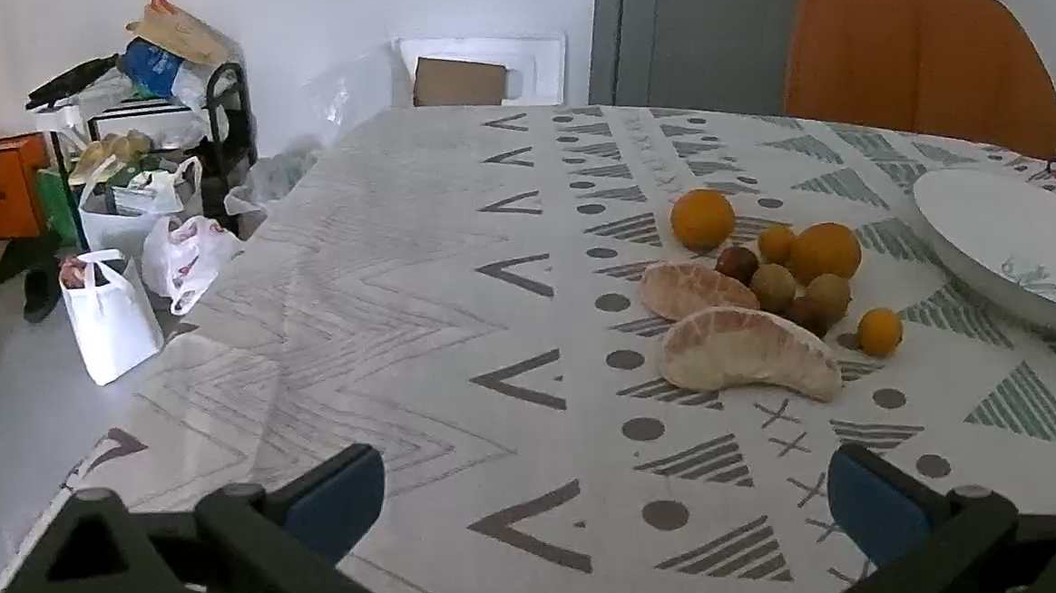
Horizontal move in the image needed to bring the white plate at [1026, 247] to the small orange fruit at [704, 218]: left.
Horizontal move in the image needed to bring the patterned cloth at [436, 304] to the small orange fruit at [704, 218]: right.
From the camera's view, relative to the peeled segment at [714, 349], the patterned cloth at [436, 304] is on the left.
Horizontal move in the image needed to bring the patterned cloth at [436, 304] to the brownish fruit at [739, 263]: right.
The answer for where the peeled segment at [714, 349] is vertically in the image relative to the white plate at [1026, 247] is down.
